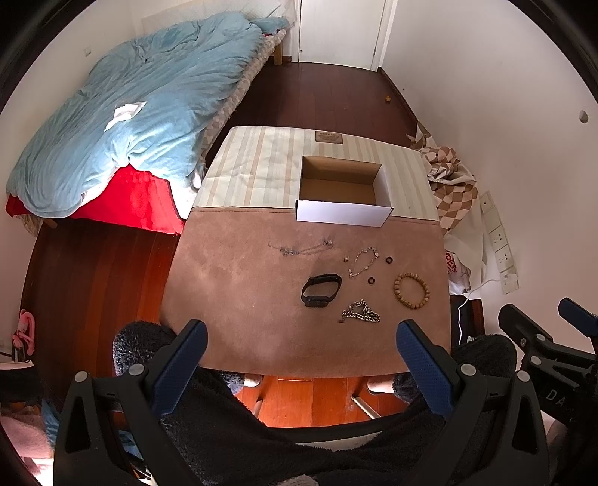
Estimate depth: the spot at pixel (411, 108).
1361 mm.
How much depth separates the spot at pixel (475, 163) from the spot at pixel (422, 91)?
349 mm.
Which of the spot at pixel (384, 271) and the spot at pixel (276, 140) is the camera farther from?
The spot at pixel (276, 140).
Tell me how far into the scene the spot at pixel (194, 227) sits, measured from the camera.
442 mm.
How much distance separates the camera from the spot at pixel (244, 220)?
454 mm.
